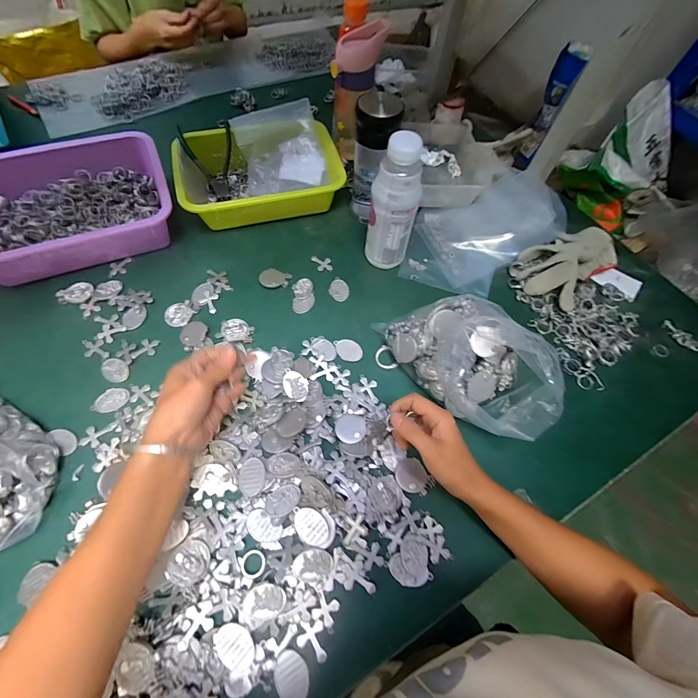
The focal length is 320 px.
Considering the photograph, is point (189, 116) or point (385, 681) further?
point (189, 116)

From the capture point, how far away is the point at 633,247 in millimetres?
1341

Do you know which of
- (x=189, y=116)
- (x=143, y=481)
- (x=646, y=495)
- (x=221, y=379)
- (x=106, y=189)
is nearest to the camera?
(x=143, y=481)

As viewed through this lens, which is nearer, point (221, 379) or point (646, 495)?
point (221, 379)

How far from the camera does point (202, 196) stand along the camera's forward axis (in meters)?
0.571

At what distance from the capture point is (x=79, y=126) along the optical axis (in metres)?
0.646

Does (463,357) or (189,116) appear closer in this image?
(463,357)

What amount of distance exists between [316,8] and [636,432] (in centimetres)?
206.7

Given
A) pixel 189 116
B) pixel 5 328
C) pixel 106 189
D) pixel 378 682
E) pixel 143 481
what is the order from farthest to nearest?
pixel 189 116
pixel 106 189
pixel 5 328
pixel 378 682
pixel 143 481

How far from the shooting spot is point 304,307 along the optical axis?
50.2 cm

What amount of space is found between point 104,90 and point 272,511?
905 mm

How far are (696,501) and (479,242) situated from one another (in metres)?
1.330

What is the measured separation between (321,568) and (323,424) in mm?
155

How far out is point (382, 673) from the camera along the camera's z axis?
1.299 ft

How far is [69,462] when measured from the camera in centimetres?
38.6

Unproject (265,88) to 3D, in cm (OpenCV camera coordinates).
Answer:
(-20.0, -62.0, 77.0)

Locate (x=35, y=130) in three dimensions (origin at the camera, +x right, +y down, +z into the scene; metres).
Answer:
(-0.615, -0.429, 0.634)

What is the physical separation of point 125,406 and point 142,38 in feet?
3.004

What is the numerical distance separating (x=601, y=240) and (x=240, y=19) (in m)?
1.121

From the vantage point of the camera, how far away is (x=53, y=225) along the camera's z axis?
494 mm

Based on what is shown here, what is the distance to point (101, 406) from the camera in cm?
41.6

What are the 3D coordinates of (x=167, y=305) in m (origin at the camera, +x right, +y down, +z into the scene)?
(-0.275, -0.066, 0.489)

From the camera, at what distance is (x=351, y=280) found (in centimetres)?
53.1
